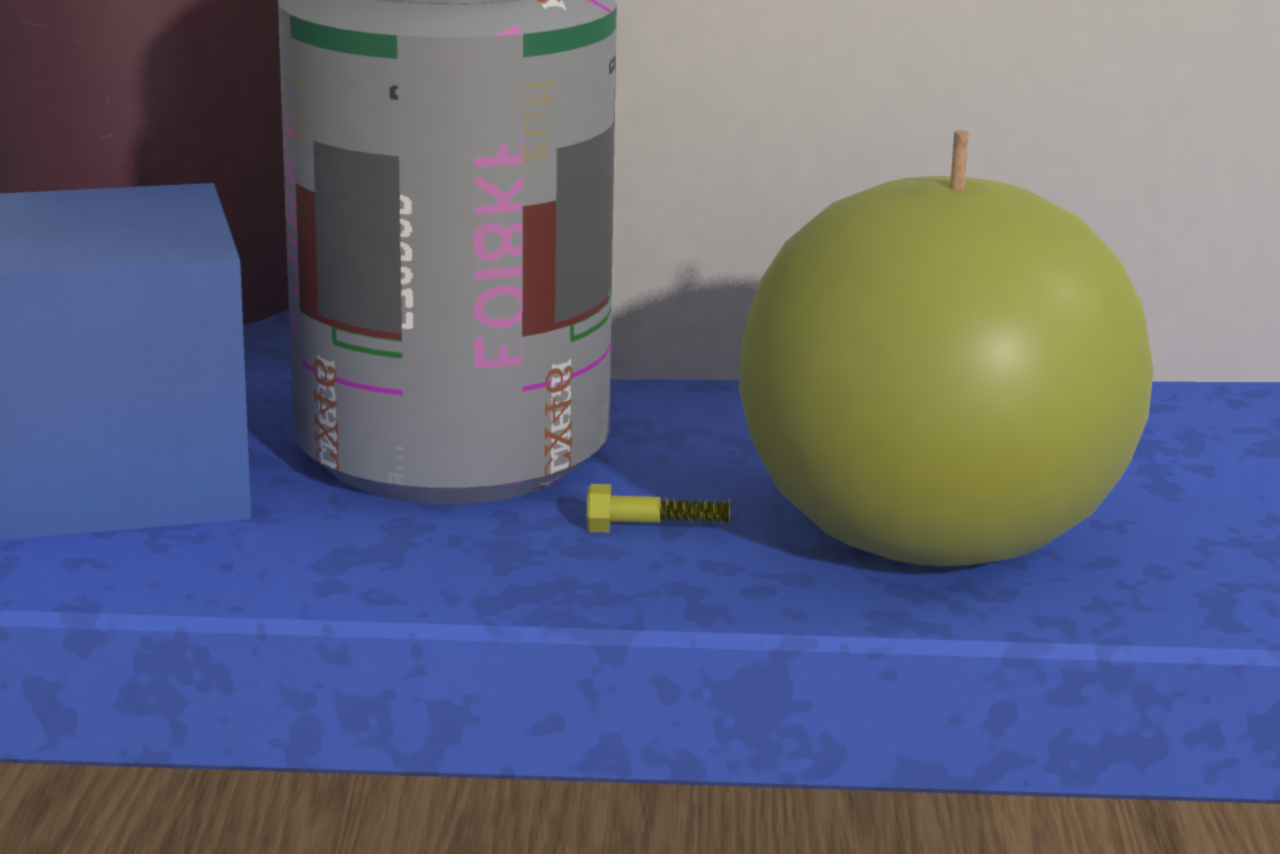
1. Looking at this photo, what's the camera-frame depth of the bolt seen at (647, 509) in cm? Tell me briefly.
Close to 44 cm.
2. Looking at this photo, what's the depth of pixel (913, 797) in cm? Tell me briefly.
Close to 198 cm.
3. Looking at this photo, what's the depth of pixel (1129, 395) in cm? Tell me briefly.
Close to 41 cm.
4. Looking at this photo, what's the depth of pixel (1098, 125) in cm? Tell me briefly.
Close to 50 cm.
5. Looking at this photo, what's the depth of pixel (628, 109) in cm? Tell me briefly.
Close to 50 cm.
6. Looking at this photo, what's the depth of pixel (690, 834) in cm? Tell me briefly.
Close to 192 cm.
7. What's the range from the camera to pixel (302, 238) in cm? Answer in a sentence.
I'd estimate 44 cm.
